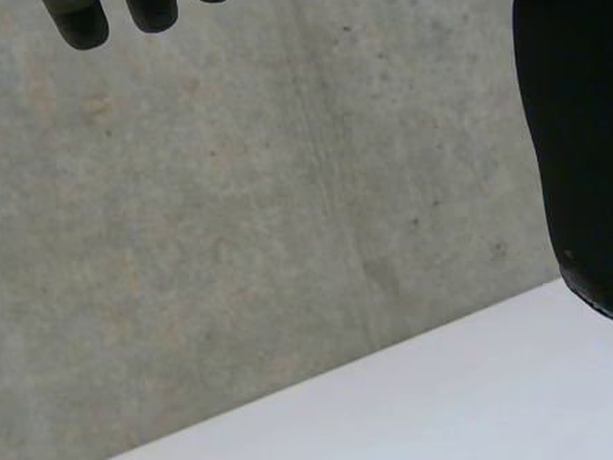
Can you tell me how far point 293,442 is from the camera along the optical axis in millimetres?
586

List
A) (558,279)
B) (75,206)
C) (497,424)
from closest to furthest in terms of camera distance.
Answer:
(497,424) → (75,206) → (558,279)

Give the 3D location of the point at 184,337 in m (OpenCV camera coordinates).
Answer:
(-0.151, 0.133, 0.684)

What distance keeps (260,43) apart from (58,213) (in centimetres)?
31.5

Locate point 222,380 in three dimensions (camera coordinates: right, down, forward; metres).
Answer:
(-0.105, 0.190, 0.701)

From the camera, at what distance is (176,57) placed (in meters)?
0.645

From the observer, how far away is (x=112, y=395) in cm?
67.1

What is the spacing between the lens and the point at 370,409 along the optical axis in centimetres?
60.1

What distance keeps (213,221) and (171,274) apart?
0.266ft

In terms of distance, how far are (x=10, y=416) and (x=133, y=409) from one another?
136mm

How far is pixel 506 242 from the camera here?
0.775 meters

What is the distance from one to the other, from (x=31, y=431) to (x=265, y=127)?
0.455 m

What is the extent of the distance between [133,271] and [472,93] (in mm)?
508

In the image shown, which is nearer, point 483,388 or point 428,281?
point 483,388

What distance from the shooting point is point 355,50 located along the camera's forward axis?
69.5 cm

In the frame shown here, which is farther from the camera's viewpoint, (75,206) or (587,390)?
(75,206)

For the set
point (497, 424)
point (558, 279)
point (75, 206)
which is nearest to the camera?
point (497, 424)

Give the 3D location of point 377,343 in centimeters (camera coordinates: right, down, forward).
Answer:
(9.7, 15.3, 74.4)

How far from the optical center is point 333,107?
69.7 cm

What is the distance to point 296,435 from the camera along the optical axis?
1.967ft

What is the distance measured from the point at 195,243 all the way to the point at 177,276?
0.150ft

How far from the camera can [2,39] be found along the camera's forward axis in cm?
60.1

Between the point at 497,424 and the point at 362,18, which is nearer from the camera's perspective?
the point at 497,424
